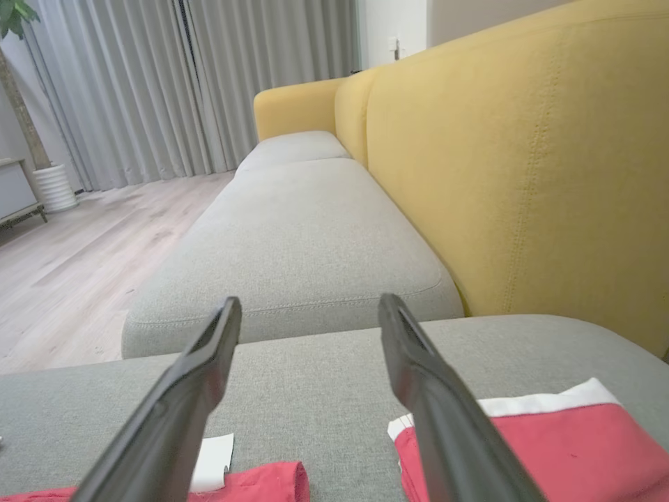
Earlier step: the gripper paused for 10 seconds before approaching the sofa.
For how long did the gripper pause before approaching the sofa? 10 seconds
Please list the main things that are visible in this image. Gripper fingers, sofa, red and white fabric, curtains, potted plant, wooden floor, cabinet
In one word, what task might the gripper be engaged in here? Tidying
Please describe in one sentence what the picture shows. A gripper with two dark fingers is positioned above a grey-cushioned sofa with a yellow back, on which red and white fabric items lie, with grey curtains and a potted plant in the background.
Can you tell how far the yellow backrest at pixel (x=555, y=175) is from the camera? ~0.42 meters
